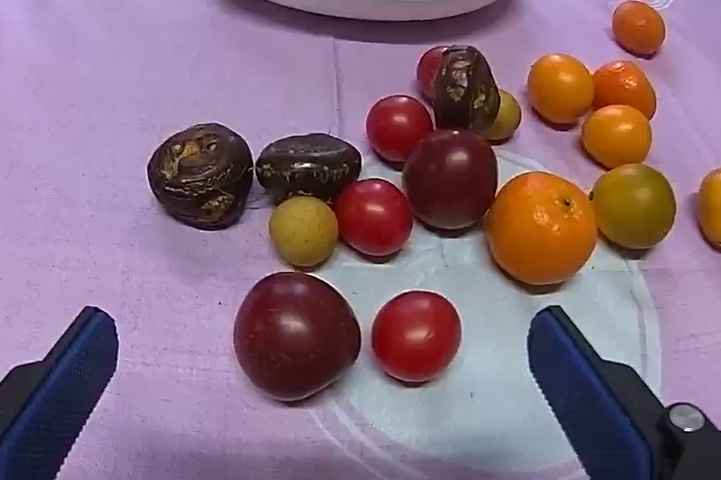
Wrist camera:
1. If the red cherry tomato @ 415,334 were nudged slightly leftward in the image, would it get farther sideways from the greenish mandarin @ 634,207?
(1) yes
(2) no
(1)
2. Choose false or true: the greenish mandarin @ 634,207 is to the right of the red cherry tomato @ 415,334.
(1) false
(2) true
(2)
